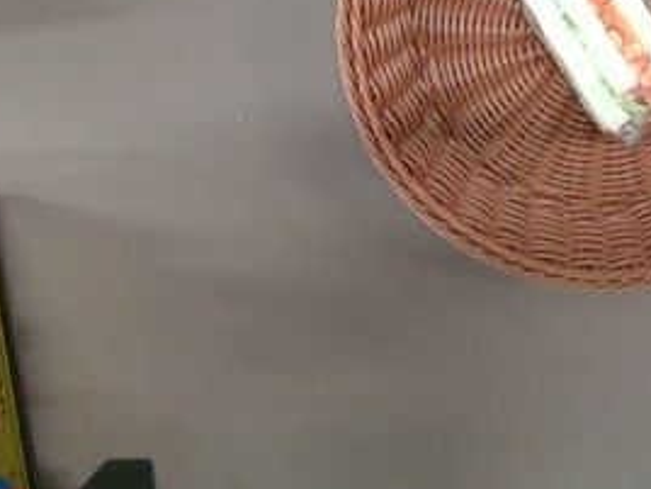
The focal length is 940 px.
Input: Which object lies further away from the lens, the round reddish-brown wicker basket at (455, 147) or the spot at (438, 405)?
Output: The more distant is the spot at (438, 405).
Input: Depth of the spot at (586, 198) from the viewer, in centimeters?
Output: Around 55.3 cm.
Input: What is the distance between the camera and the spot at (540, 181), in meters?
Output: It's about 0.557 m away.
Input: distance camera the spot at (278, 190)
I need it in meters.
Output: I'd say 0.616 m.
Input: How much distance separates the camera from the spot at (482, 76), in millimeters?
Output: It's about 544 mm away.
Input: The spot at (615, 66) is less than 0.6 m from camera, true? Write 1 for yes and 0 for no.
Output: 1
